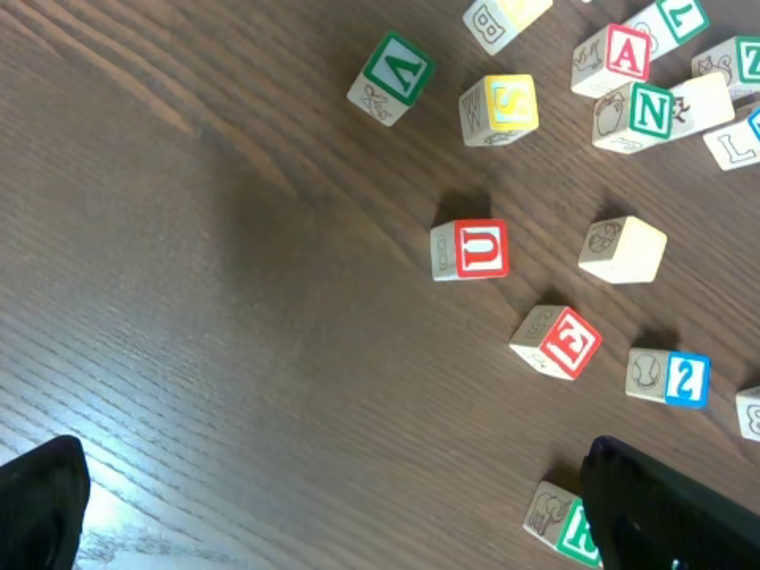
How far does the block at (x=395, y=76) sit from the gripper fingertips in centimeters?
Answer:
22.1 centimetres
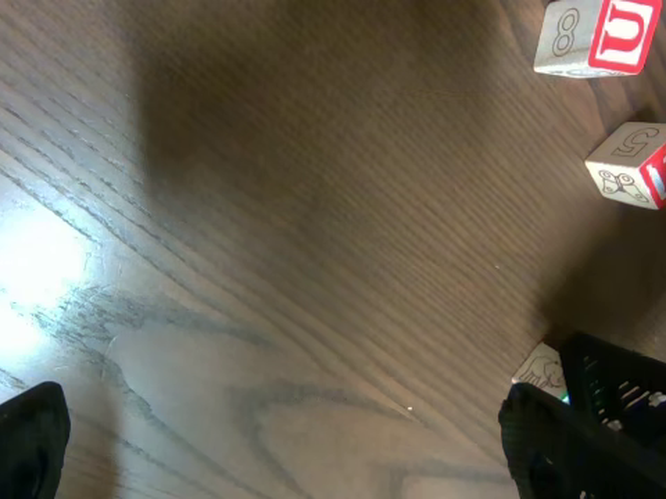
How far does the block at (x=645, y=165) sit from the gripper fingertips in centimeters?
Answer:
22.2 centimetres
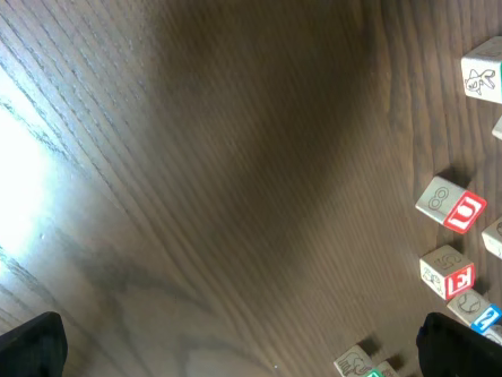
How far does the block at (x=501, y=66) sit from the gripper fingertips in centimeters?
Answer:
24.3 centimetres
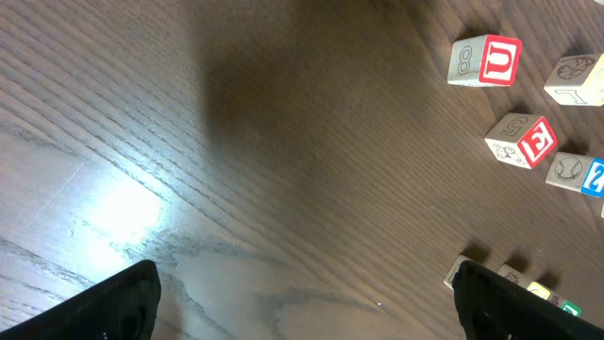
How far does the block at (x=485, y=55) sit from the gripper fingertips in centimeters?
Answer:
19.3 centimetres
